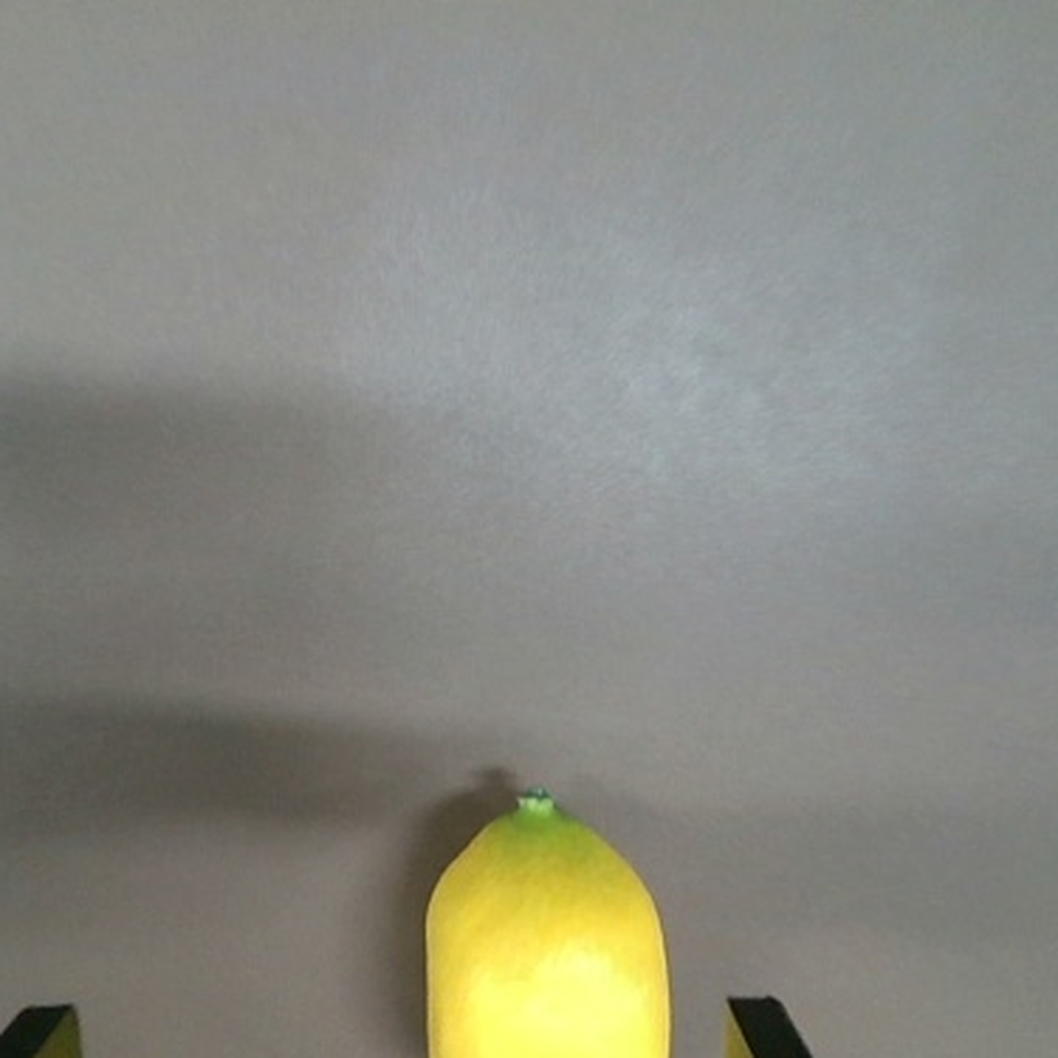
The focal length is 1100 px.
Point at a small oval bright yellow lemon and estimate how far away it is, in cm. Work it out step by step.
Pixel: (543, 988)
Endpoints: (427, 981), (670, 981)
Apparent size = 670 − 427 = 243 px
True size ≈ 5.5 cm
Depth = focal length × true size ÷ apparent size = 1100 × 5.5 ÷ 243 = 24.9 cm
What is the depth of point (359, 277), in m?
0.260
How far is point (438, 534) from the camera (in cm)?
27.4
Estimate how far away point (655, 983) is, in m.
0.243
